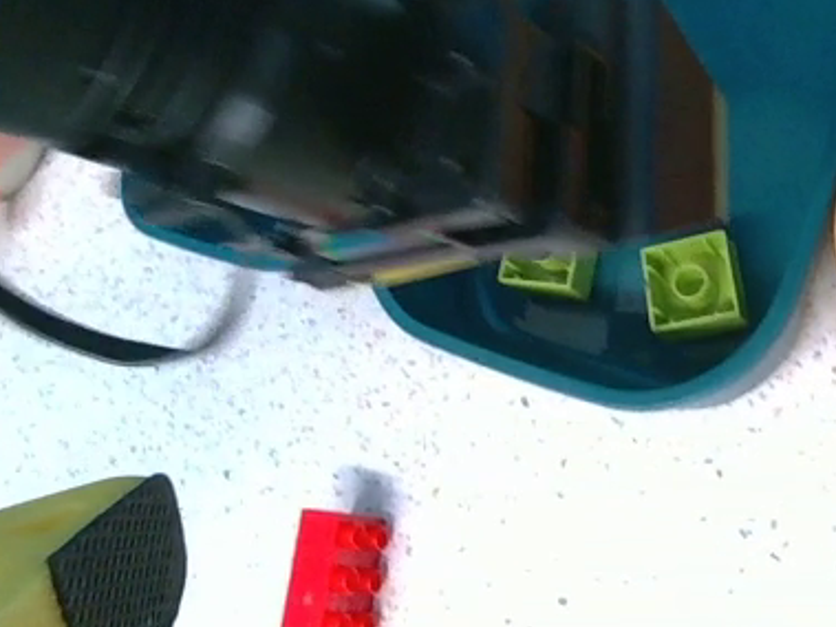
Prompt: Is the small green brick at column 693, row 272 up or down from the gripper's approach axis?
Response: Go down.

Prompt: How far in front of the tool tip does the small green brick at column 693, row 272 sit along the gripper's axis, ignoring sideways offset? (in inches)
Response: Around 7.8 inches forward.

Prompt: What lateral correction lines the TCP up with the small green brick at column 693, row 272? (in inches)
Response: Estimate: 2.4 inches right.

